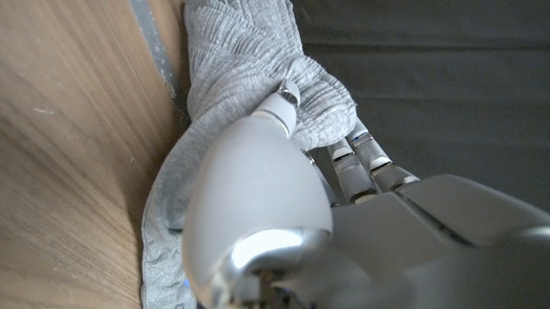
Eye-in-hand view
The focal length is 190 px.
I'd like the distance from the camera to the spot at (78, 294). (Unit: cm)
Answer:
15.2cm
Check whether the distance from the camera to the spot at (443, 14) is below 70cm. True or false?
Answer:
true
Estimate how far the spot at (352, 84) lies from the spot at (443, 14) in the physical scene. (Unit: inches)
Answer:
5.9in
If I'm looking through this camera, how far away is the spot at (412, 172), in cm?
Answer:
46.7cm
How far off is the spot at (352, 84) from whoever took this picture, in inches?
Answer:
15.2in
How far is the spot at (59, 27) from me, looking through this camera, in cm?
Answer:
12.1cm
